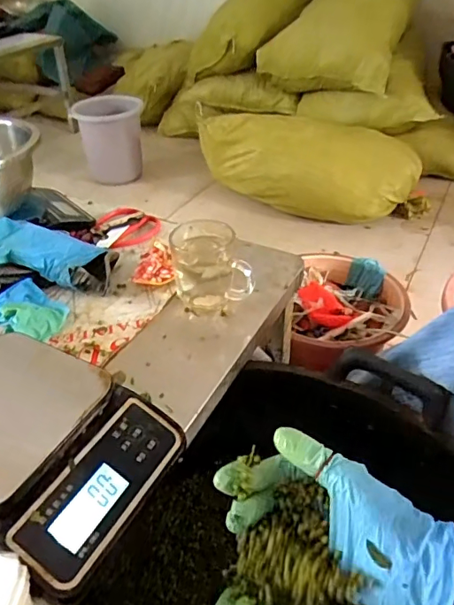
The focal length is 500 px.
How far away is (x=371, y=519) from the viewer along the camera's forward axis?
1.107 feet

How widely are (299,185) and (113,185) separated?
0.683 metres

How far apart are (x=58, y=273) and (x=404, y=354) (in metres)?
0.418

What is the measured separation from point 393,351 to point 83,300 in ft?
1.216

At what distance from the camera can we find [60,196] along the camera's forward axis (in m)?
0.795

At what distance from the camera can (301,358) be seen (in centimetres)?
97.6

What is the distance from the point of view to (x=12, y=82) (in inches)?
88.24

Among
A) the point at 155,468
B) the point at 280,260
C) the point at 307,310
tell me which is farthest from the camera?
the point at 307,310

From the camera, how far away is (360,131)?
64.47 inches

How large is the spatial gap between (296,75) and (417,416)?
5.012 feet

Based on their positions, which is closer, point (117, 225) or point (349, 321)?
point (117, 225)

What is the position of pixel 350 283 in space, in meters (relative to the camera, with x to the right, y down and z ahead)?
(0.297, -0.049, 1.214)

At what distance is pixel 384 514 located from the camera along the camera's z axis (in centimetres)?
33.7

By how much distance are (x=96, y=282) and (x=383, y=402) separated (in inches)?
14.16

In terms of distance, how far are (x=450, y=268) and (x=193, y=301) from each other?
1086 millimetres

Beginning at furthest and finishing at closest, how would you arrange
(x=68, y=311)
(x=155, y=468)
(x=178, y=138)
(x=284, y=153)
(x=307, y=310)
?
(x=178, y=138) → (x=284, y=153) → (x=307, y=310) → (x=68, y=311) → (x=155, y=468)

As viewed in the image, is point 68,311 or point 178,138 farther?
point 178,138

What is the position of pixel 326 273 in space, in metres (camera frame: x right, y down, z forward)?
(0.241, -0.073, 1.222)

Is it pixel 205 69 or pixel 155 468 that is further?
pixel 205 69

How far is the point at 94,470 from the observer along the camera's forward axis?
0.398 meters

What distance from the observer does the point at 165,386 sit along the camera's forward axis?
500 mm

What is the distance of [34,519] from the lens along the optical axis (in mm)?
365

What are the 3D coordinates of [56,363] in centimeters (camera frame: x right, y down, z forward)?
(-15.7, 5.5, 45.6)
